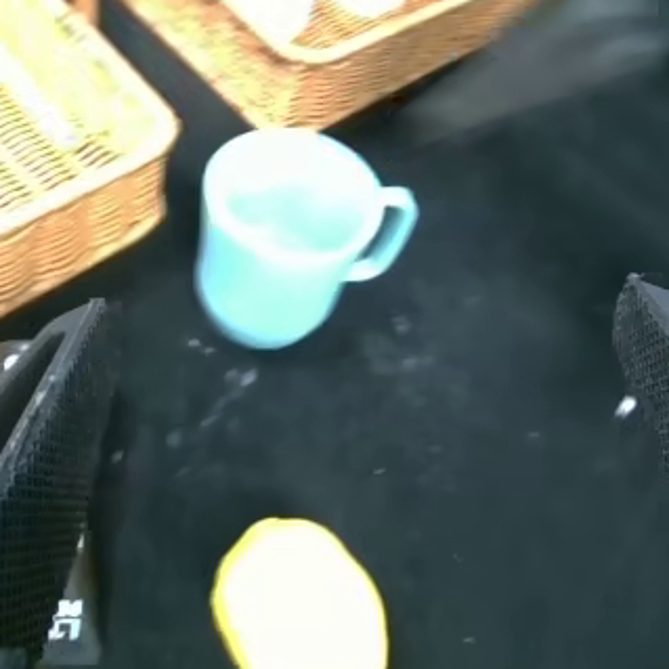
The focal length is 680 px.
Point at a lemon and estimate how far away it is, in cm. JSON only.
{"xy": [305, 611], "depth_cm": 25.7}
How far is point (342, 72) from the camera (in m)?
0.440
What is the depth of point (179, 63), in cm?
46.7
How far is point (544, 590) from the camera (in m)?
0.339
